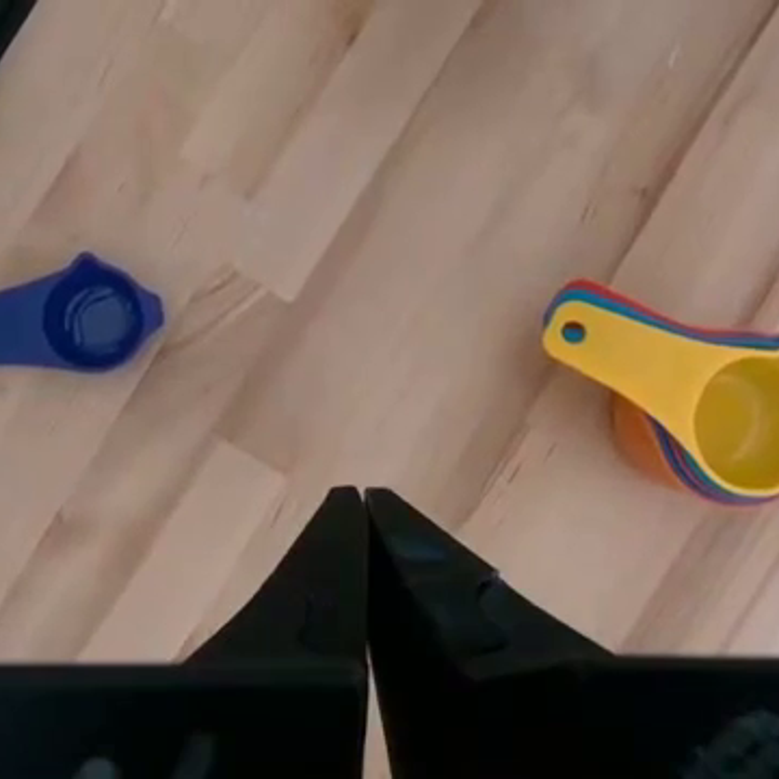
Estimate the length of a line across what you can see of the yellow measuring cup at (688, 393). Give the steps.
True size ≈ 6.8 cm
Endpoints: (667, 473), (706, 328)
Apparent size = √((706 − 667)² + (473 − 328)²) = 150 px
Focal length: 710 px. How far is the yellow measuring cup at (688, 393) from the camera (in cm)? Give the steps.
Depth = focal length × true size ÷ apparent size = 710 × 6.8 ÷ 150 = 32.2 cm
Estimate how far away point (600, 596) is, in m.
0.38
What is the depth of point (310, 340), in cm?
36.9
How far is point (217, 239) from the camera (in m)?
0.37
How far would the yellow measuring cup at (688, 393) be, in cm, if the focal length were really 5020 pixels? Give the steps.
Depth = focal length × true size ÷ apparent size = 5020 × 6.8 ÷ 150 = 227.6 cm
